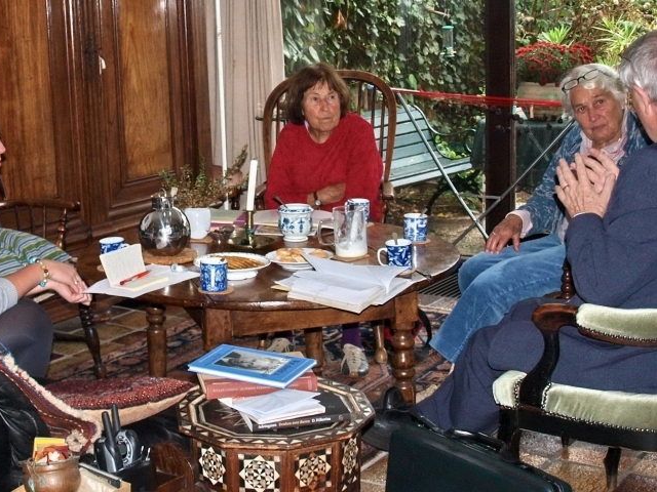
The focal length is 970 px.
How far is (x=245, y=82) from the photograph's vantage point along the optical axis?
466cm

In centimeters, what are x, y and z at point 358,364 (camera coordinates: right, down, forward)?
(11, 45, 366)

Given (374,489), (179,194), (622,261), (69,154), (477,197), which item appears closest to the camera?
(622,261)

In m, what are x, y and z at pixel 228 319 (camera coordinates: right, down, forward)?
(-0.27, 0.20, 2.57)

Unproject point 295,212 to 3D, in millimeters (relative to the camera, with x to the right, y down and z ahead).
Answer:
(-106, -106, 3085)

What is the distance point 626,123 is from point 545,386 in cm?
129

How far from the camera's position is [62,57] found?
4219mm

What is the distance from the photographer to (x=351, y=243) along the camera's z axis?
2.86 m

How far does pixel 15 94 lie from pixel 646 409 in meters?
2.91

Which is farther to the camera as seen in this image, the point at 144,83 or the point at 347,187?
the point at 144,83

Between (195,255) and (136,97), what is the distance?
1919 mm

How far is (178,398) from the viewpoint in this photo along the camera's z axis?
2151 mm

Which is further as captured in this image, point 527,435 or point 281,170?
point 281,170

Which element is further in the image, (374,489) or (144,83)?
(144,83)

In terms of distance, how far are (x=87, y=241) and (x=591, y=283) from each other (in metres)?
2.77

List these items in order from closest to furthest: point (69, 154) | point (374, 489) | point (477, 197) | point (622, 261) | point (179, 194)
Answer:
1. point (622, 261)
2. point (374, 489)
3. point (179, 194)
4. point (69, 154)
5. point (477, 197)

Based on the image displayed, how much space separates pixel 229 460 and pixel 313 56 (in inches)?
152

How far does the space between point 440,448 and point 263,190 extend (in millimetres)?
2101

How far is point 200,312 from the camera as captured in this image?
264 centimetres

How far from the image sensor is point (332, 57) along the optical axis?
18.1 feet

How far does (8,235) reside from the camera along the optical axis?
3539 millimetres

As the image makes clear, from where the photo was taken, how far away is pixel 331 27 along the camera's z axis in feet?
18.0

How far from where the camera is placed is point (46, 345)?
2937mm
